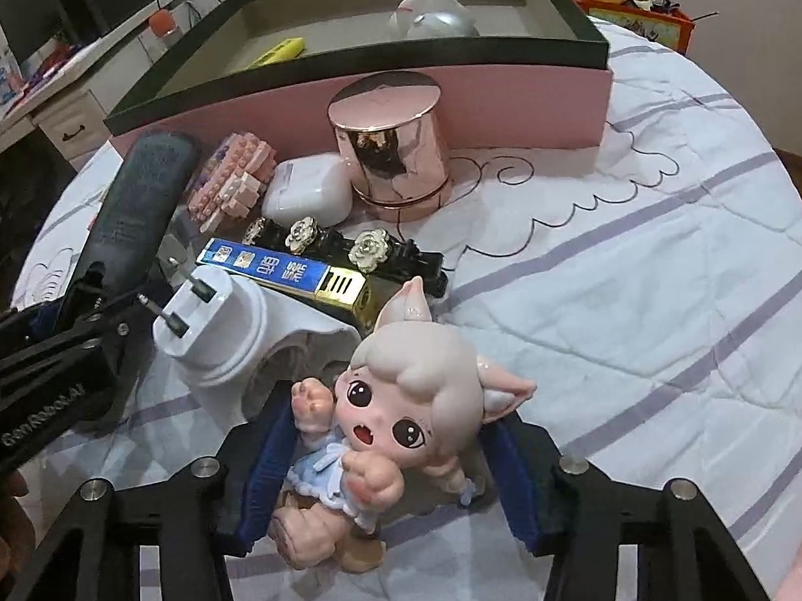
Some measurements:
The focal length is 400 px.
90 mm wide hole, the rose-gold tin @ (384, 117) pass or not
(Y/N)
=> Y.
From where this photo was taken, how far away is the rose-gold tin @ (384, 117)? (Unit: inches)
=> It's 5.4 in away.
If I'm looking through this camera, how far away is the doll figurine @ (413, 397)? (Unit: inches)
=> It's about 3.5 in away.
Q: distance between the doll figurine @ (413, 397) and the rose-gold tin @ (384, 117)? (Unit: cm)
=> I get 10.1 cm.
